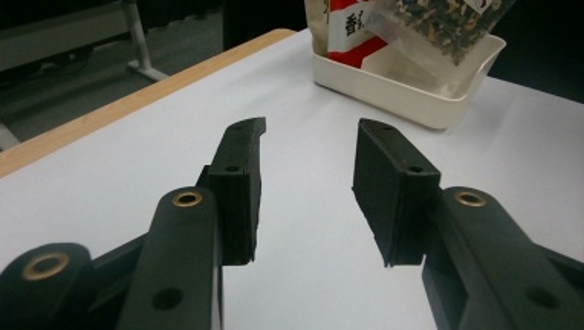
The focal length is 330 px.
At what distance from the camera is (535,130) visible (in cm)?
45.2

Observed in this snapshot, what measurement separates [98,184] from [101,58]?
6.783 ft

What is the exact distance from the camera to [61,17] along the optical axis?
4.867 ft

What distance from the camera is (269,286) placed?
261mm

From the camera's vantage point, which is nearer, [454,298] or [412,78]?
[454,298]

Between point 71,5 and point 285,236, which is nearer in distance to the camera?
point 285,236

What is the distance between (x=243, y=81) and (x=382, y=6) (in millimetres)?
225

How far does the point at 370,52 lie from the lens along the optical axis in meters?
0.490

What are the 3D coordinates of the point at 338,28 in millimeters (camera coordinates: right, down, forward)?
(61, -179, 434)

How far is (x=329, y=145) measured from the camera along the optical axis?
40.2 centimetres

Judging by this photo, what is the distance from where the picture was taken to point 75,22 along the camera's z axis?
5.031ft

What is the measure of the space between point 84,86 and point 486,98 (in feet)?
6.328

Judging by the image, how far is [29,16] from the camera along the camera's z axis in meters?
1.568

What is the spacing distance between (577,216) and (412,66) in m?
0.299

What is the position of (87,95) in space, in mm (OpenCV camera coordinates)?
(-1066, -363, 1704)

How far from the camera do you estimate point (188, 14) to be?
8.188ft

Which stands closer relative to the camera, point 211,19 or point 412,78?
point 412,78

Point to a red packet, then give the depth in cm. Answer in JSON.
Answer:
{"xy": [350, 25], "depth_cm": 44.2}
